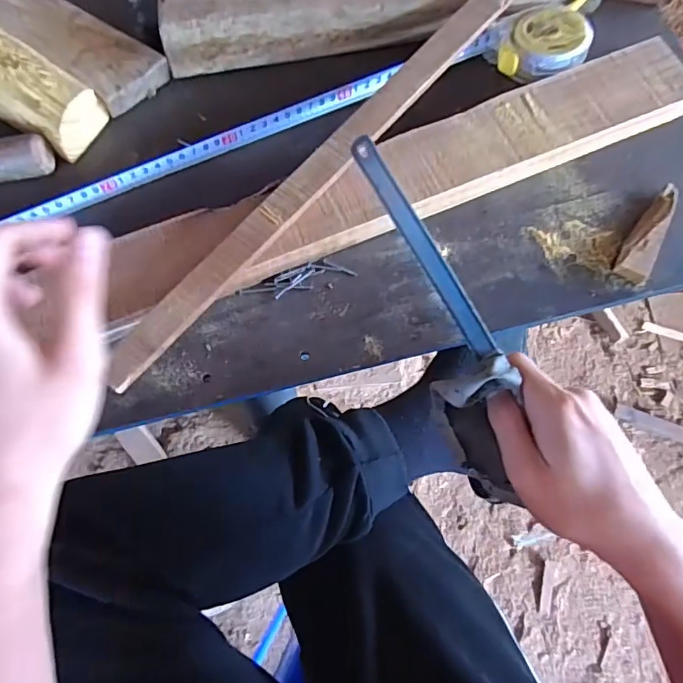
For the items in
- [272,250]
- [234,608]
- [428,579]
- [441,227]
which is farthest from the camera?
[234,608]

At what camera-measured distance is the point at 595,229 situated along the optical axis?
39.2 centimetres

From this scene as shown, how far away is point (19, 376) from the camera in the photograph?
0.215 metres

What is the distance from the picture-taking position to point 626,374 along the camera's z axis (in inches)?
45.14

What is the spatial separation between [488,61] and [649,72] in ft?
0.399

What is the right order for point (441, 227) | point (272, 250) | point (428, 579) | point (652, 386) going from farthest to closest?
point (652, 386) > point (428, 579) > point (441, 227) > point (272, 250)

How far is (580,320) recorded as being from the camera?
1177 mm

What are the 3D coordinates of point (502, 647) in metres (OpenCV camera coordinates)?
(0.145, 0.277, 0.447)

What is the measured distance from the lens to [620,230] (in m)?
0.392

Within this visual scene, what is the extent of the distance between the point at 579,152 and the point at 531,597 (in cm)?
87.0

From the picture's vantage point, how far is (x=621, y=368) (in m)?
1.149

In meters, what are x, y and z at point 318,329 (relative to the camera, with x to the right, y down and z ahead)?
(-0.016, -0.008, 0.361)

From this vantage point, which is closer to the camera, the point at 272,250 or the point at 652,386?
the point at 272,250

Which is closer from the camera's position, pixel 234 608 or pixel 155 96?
pixel 155 96

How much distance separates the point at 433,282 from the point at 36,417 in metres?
0.234

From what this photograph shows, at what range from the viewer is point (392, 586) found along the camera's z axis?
44.3 cm

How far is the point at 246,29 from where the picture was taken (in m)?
0.407

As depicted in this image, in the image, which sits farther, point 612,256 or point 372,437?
point 372,437

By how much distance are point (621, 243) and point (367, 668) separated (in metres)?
0.396

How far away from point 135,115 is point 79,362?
273 millimetres

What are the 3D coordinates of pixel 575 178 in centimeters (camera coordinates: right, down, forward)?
(18.0, -12.5, 40.9)

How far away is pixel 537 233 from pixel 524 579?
0.826 meters

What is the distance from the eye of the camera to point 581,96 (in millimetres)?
404
